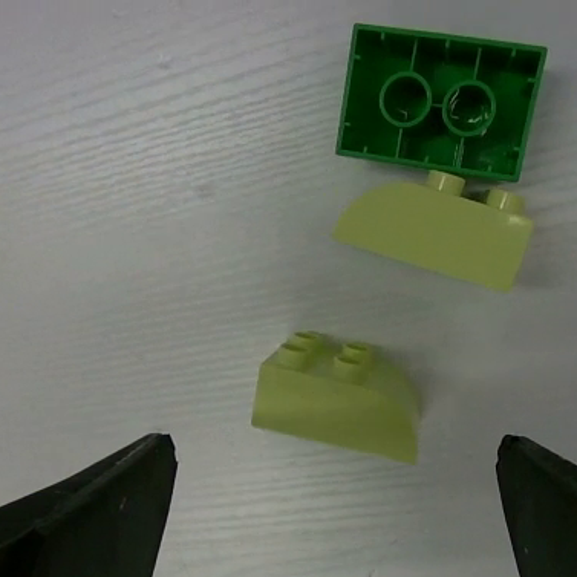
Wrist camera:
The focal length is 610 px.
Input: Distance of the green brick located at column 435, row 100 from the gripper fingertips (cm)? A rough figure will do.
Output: Close to 9 cm.
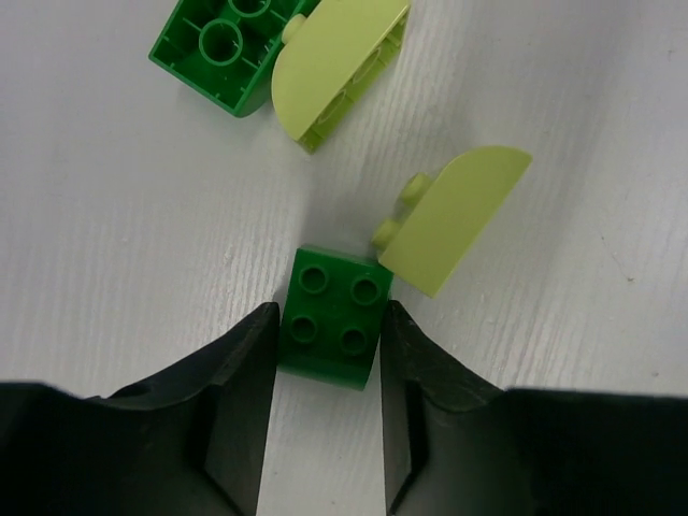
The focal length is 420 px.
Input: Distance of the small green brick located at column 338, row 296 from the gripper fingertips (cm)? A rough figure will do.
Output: Close to 2 cm.
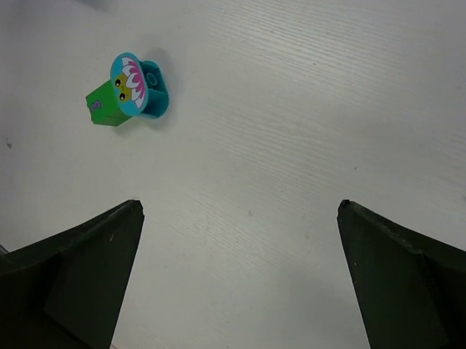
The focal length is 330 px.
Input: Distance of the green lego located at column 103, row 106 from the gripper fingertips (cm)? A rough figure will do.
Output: Close to 23 cm.
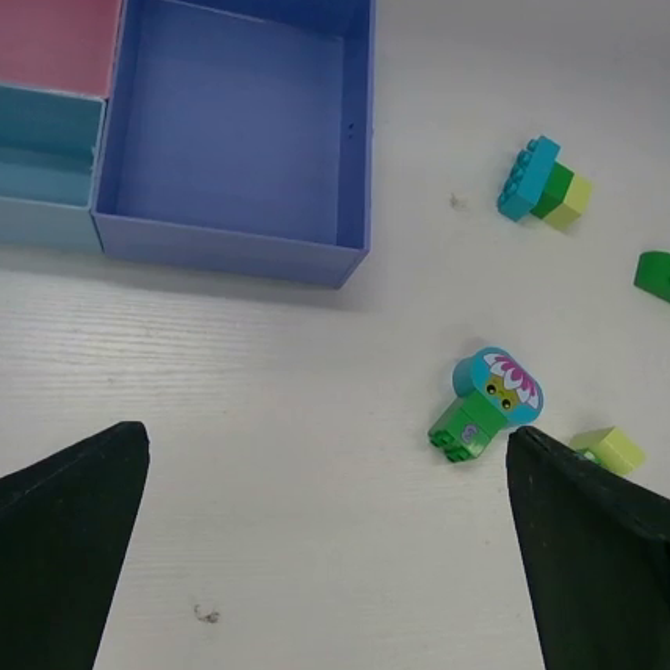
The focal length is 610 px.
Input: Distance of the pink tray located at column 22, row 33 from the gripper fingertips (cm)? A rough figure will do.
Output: Close to 44 cm.
